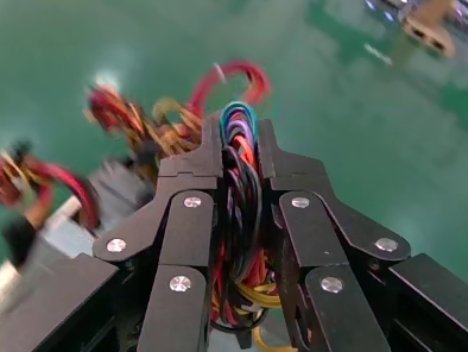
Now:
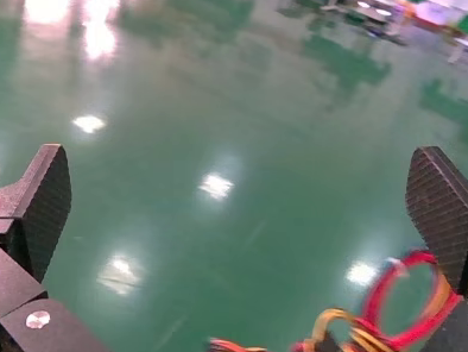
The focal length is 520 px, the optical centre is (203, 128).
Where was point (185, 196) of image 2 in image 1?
[75, 89]
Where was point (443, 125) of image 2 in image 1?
[324, 42]
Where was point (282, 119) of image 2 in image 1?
[172, 19]
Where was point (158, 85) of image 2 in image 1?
out of view
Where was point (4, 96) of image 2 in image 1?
out of view
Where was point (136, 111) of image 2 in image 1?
out of view
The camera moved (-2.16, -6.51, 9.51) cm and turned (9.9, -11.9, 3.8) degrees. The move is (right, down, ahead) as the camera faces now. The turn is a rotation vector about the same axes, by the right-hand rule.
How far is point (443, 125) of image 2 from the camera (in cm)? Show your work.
Match in image 1: (324, 42)
Lens distortion: small
Without the rotation = (324, 42) rotated by (-9.9, 11.9, -3.8) degrees = (439, 118)
Disparity in y = 118 - 125 = -7 px, too small to triangulate
Depth by eye ≈ 368.6 cm
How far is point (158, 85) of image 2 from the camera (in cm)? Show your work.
Match in image 1: out of view, so can't triangulate
Depth by eye ≈ 301.8 cm
